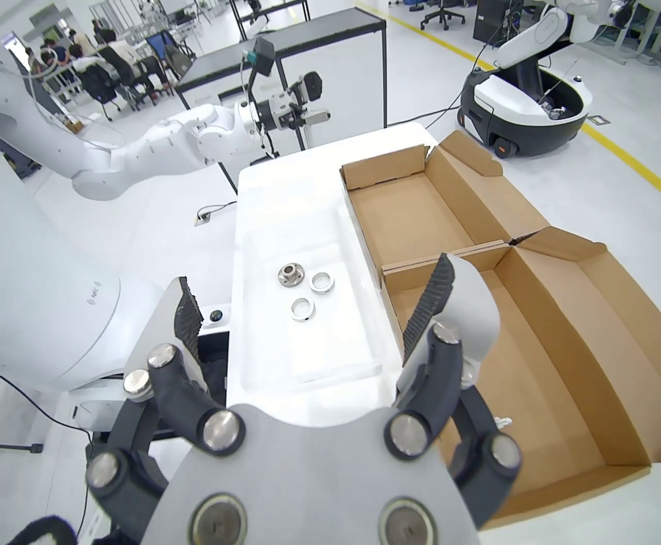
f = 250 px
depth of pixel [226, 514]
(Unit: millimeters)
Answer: 45 millimeters
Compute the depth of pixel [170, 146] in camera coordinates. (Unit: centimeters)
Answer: 50.4 centimeters
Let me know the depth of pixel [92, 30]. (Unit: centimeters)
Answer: 387.4 centimeters
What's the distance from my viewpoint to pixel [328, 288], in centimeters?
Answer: 47.5 centimeters
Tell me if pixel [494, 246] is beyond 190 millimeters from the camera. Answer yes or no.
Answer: Yes
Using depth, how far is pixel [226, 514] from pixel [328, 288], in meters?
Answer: 0.431 meters
